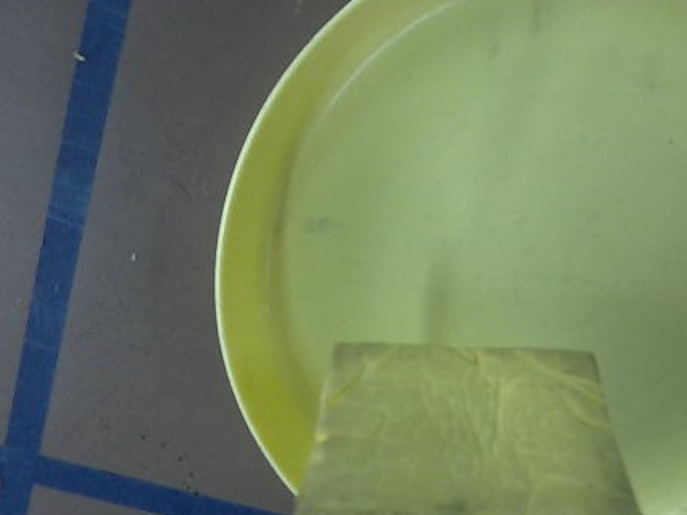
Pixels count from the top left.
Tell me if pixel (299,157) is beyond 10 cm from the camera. Yes
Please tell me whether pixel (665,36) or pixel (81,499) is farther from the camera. pixel (81,499)
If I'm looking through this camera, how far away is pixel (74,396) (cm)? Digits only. 22
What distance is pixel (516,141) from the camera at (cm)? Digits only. 19
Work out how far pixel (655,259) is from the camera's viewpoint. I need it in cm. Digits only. 20
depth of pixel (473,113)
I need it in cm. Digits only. 19
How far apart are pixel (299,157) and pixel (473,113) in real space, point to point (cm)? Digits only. 5
